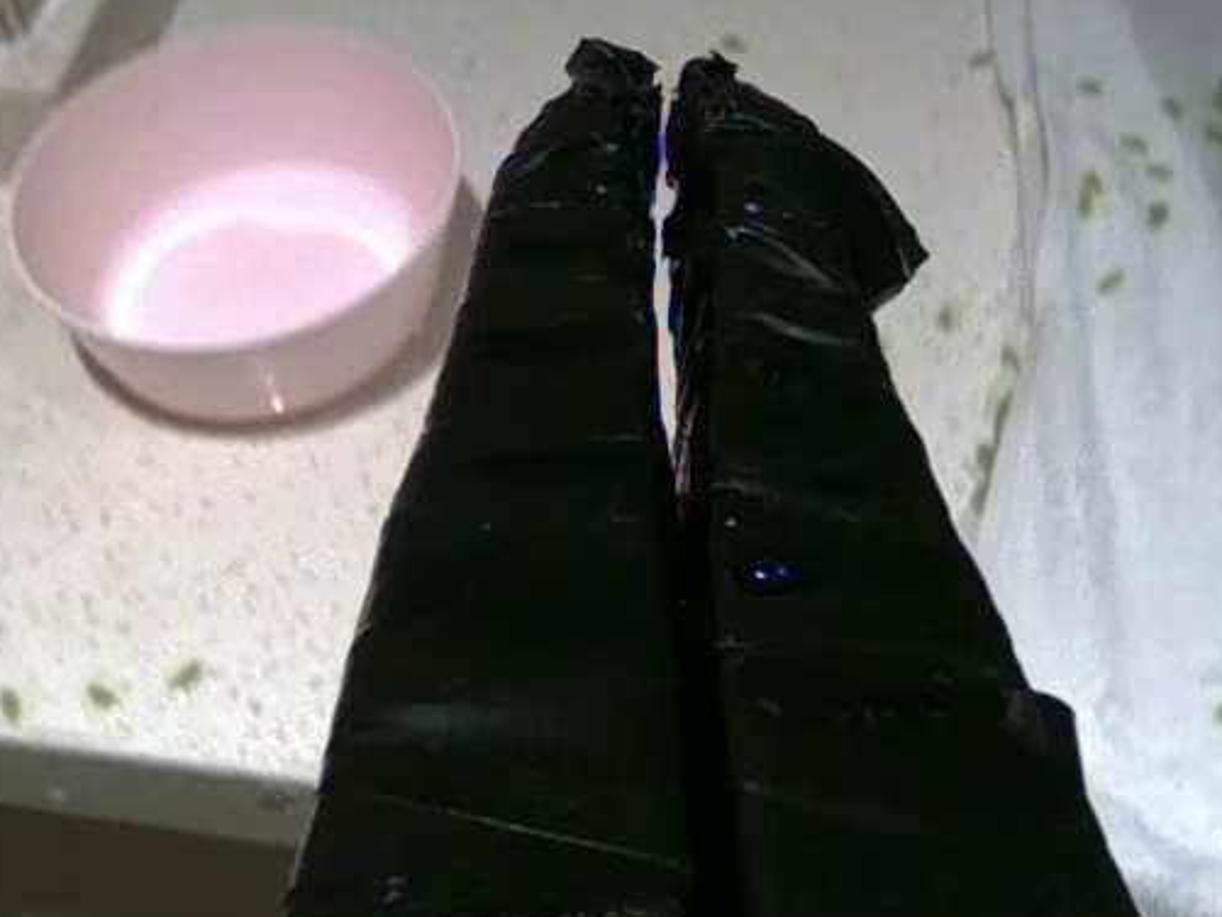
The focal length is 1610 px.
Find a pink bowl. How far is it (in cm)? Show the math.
Pixel: (235, 176)
Edge pixels: (13, 225), (445, 225)
Size in the image = 445 - 13 = 432 px
Physical size ≈ 11.4 cm
Distance from the camera = focal length * physical size / size in the image = 1610 * 11.4 / 432 = 42.5 cm
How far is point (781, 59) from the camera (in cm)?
50.2
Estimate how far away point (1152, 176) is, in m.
0.45
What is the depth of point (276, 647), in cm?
37.1
